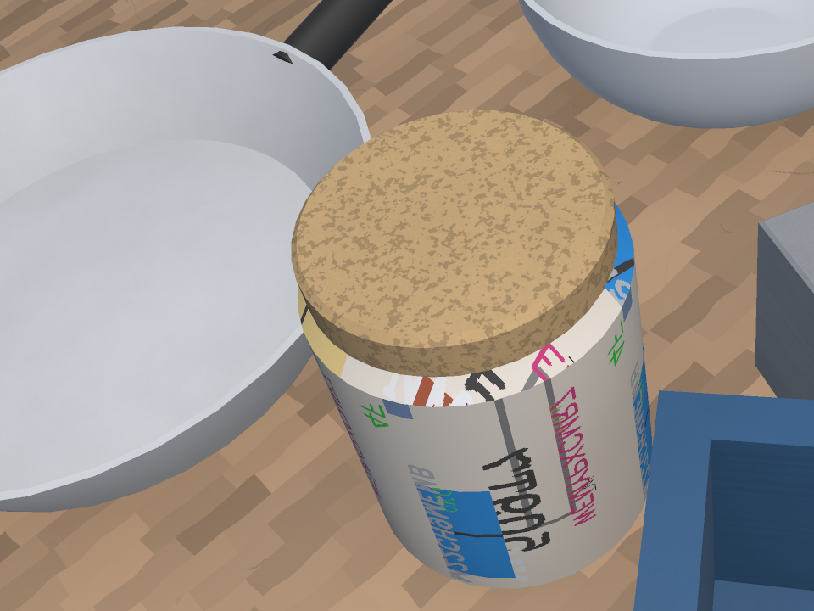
In reality, the jar is 8.3 centimetres wide.
The z-distance from the camera to the jar is 25.6 centimetres.
The span of the jar along its longest direction is 13.8 centimetres.
